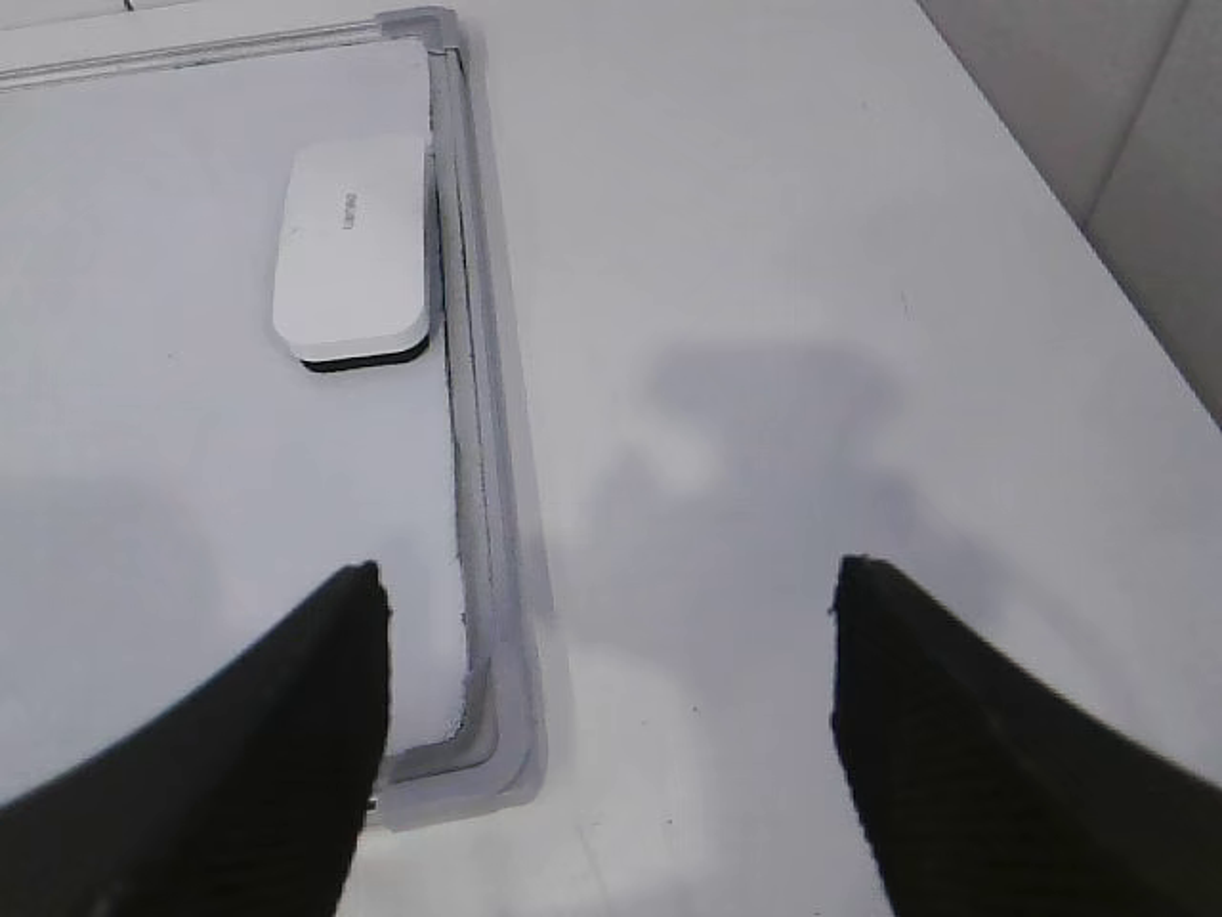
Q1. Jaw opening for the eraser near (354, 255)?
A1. I'd put it at 6.0 cm.

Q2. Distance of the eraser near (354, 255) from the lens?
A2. Roughly 39.4 cm.

